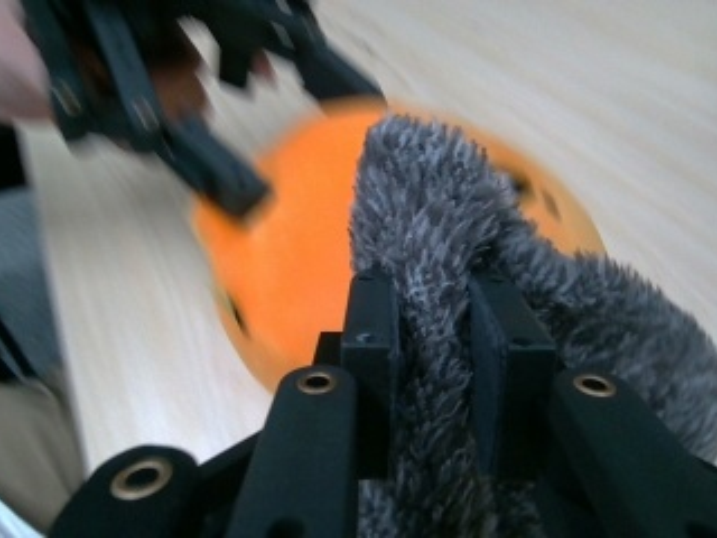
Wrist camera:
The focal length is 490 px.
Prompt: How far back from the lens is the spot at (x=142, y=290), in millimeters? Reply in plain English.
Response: In camera coordinates, the spot at (x=142, y=290) has a depth of 262 mm.

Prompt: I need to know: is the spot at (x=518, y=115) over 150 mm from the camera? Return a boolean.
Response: True

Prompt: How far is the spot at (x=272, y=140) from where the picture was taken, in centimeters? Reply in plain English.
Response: The spot at (x=272, y=140) is at a depth of 32.9 cm.

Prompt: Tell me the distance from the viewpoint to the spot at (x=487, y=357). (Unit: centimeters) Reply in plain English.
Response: Measured from the camera, the spot at (x=487, y=357) is 7.9 cm away.

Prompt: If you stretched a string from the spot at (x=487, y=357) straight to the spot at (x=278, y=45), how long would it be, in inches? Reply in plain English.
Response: In the real scene, the spot at (x=487, y=357) and the spot at (x=278, y=45) are separated by 6.5 in, point to point.

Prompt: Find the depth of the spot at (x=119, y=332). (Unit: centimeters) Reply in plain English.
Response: The spot at (x=119, y=332) sits 24.6 cm from the camera.

